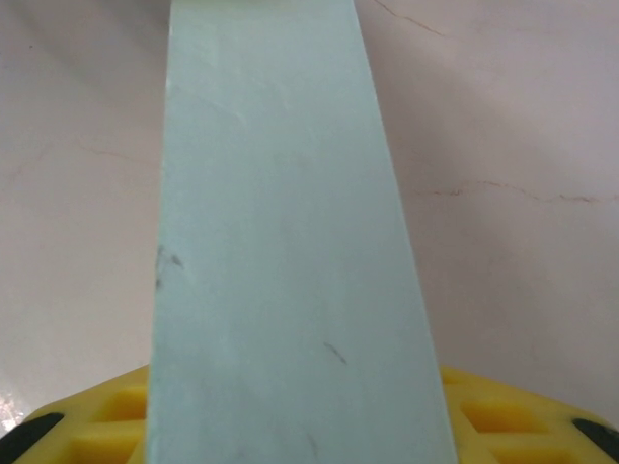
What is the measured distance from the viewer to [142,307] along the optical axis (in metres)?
0.164

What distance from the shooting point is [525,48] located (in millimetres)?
233

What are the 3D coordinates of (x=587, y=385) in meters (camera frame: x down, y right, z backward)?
(0.061, 0.110, -0.156)

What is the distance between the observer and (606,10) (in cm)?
24.8

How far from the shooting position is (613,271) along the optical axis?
6.94 inches

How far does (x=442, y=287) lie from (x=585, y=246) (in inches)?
2.84

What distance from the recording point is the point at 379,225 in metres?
0.069

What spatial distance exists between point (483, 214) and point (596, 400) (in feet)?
0.284

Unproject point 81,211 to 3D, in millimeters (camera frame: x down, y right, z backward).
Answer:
(-9, -104, -181)

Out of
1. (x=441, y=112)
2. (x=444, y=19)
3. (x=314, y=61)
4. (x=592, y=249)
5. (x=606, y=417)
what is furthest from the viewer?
(x=444, y=19)

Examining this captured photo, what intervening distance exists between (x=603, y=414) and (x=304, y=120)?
164 mm

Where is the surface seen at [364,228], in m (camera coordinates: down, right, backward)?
(-0.001, 0.009, -0.069)

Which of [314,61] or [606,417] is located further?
[606,417]

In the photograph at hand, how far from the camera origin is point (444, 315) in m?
0.166

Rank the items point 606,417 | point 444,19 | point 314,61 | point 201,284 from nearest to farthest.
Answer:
point 201,284 → point 314,61 → point 606,417 → point 444,19

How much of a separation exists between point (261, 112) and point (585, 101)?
219mm

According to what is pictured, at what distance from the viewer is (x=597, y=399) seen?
0.154 meters

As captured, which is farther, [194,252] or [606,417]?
[606,417]

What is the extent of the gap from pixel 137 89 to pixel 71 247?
9.2 cm

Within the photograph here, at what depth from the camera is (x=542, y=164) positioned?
0.199 meters

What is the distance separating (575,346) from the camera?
6.38 inches

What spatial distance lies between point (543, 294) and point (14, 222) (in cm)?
23.6

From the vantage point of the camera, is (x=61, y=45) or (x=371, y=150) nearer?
(x=371, y=150)
